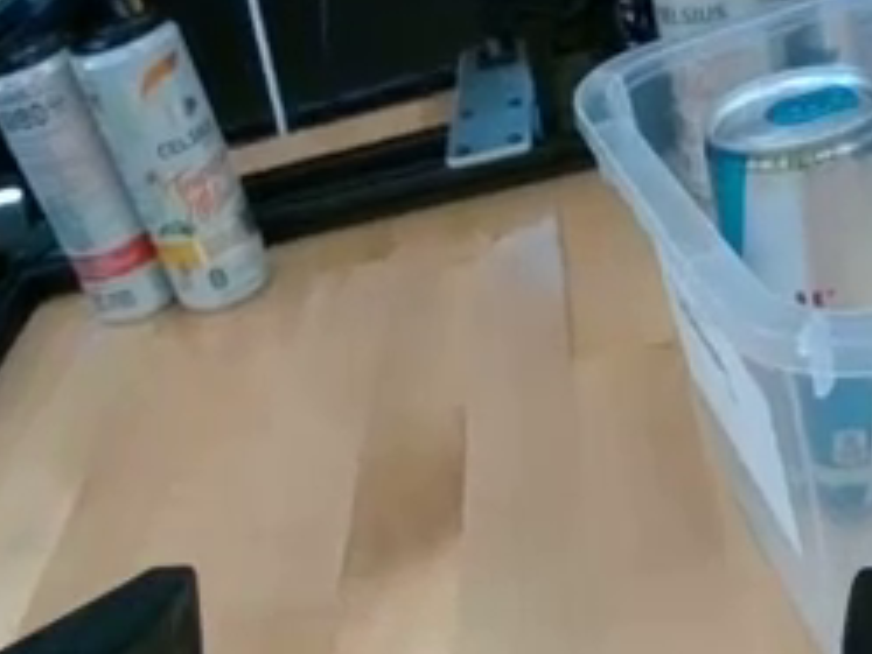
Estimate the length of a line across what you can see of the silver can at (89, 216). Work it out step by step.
True size: about 15.5 cm
Edge pixels: (17, 55), (135, 320)
Size in pixels = sqrt((135 - 17)^2 + (320 - 55)^2) = 290 px
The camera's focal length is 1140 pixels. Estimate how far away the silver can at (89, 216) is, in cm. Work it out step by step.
Distance = focal length * true size / size in pixels = 1140 * 15.5 / 290 = 60.9 cm
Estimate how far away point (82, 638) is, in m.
0.09
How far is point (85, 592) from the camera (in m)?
0.47
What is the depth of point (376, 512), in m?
0.46
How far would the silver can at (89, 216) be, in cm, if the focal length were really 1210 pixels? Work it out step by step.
Distance = focal length * true size / size in pixels = 1210 * 15.5 / 290 = 64.7 cm
